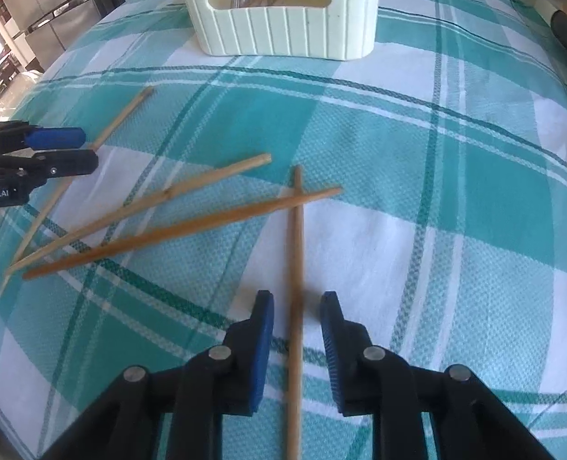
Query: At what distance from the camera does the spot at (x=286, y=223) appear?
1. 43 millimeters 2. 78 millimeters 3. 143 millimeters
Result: 3
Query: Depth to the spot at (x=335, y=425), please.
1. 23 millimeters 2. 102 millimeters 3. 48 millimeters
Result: 2
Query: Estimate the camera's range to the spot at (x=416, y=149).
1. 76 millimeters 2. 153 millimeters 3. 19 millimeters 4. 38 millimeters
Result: 2
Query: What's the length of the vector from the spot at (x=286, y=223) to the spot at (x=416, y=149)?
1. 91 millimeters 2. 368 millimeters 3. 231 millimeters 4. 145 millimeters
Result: 1
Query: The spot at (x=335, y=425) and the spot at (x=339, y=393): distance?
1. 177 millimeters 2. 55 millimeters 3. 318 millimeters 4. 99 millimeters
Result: 2
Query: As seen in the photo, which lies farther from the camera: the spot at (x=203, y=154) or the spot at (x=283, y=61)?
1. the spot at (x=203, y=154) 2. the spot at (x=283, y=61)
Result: 2
